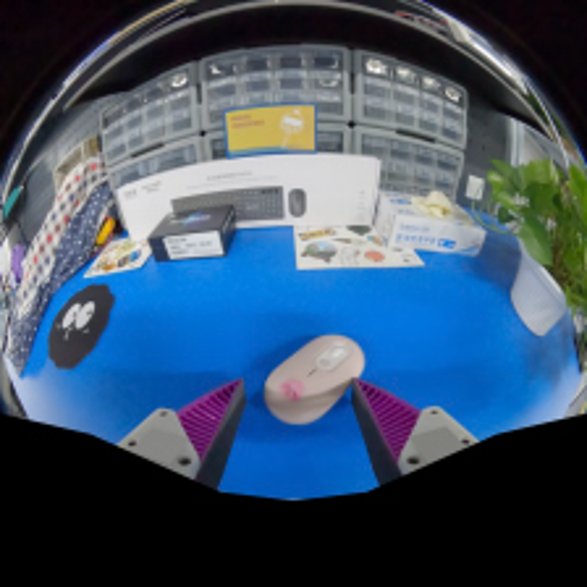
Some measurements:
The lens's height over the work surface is 20.6 cm.
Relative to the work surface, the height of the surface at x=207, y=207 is 5.8 cm.
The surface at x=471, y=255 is 0.0 cm above the work surface.
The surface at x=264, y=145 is 16.3 cm above the work surface.
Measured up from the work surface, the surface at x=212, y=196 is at 7.9 cm.
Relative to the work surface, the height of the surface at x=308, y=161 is 13.0 cm.
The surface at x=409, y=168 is 12.2 cm above the work surface.
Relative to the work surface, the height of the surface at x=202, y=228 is 5.2 cm.
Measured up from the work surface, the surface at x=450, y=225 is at 6.1 cm.
